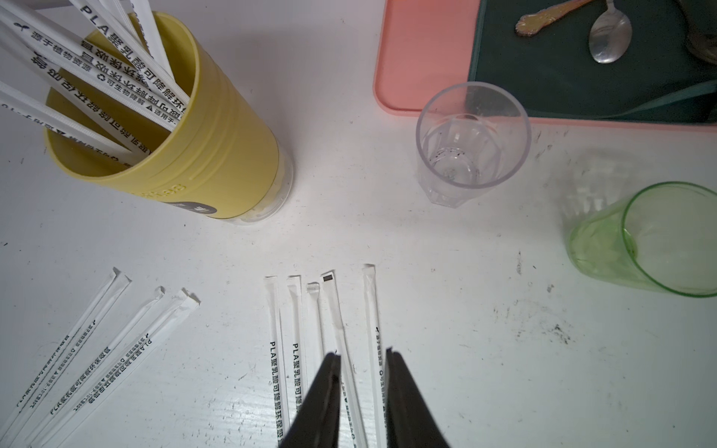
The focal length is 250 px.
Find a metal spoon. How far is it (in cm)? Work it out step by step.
Position in the image: (609, 38)
Edge pixels: (593, 24), (629, 44)
Apparent span = √((629 - 593)² + (44 - 24)²) = 41 px
True span ≈ 4.2 cm
Distance from the camera = focal length · true span / apparent span = 250 · 4.2 / 41 = 25.6 cm
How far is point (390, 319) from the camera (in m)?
0.258
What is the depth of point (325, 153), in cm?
30.6
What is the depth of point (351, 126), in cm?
30.9
